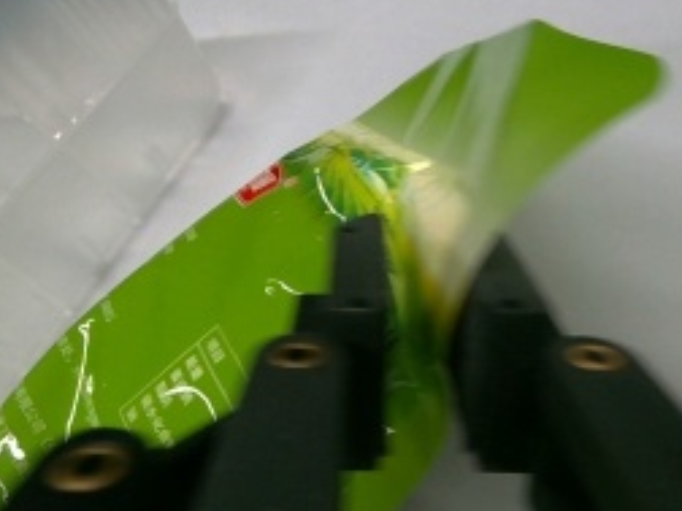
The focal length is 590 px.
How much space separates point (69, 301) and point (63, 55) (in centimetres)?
17.0

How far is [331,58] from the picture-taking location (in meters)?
0.277

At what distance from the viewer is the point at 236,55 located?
32.1 centimetres

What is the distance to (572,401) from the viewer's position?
0.063 metres

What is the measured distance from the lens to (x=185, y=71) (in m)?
0.262

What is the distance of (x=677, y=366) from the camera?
0.441 ft

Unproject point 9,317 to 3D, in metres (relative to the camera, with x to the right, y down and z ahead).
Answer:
(-0.122, 0.023, 0.220)

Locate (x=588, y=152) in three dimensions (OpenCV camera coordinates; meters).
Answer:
(0.078, -0.032, 0.180)

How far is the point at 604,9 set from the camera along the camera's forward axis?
21.5 centimetres

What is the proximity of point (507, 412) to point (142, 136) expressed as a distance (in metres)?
0.215

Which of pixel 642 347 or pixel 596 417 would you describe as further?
pixel 642 347

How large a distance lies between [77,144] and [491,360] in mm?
201

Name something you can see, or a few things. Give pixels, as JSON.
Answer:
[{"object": "small red label", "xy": [255, 182]}]

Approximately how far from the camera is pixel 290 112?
265mm

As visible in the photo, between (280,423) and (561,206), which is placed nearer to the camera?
(280,423)

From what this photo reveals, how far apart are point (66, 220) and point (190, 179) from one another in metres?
0.056

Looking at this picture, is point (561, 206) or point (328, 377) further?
point (561, 206)

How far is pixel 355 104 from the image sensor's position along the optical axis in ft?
0.813
